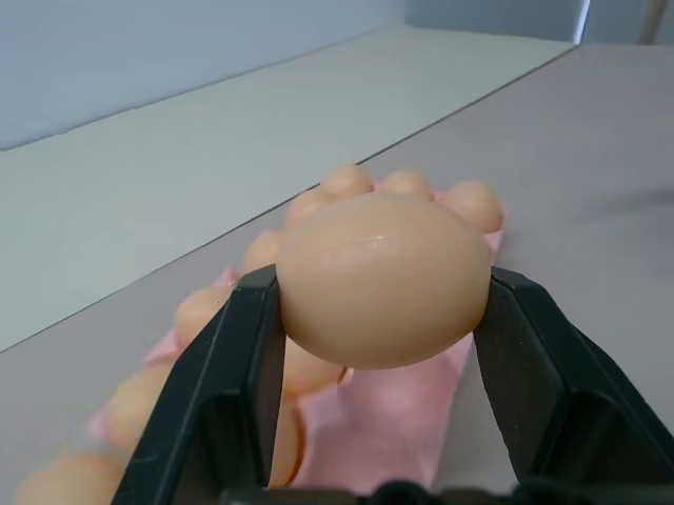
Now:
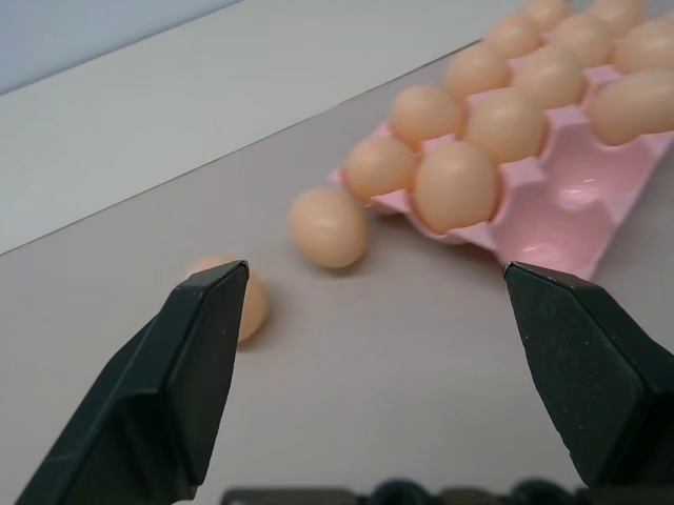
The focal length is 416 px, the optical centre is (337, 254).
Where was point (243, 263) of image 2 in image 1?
on the gripper
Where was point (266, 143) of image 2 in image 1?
[38, 345]
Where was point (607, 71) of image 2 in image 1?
hidden
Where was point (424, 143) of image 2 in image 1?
hidden
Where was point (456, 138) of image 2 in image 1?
hidden
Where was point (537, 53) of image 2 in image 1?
hidden
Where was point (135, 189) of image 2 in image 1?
out of view
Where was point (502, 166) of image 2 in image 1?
[299, 400]
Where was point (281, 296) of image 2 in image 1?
out of view
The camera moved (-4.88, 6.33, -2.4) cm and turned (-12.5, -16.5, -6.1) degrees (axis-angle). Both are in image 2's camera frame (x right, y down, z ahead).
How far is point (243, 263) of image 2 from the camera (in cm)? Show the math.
Match in image 1: it moves with the camera, so can't triangulate
Estimated depth ≈ 10.1 cm
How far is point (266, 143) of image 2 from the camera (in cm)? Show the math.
Match in image 1: (38, 345)
Lens distortion: small
With the camera's turn undone = (38, 345) rotated by (12.5, 16.5, 6.1) degrees = (193, 225)
Parallax in y = 225 − 143 = 82 px
Pixels from centre = 225 − 254 = -29 px
Depth = (focal length × move down − pixels from centre × move ahead) ÷ parallax = (416 × 6.33 − (-29) × (-2.4)) ÷ 82 = (2633.28 − 69.6) ÷ 82 = 2563.68 ÷ 82 = 31.3 cm
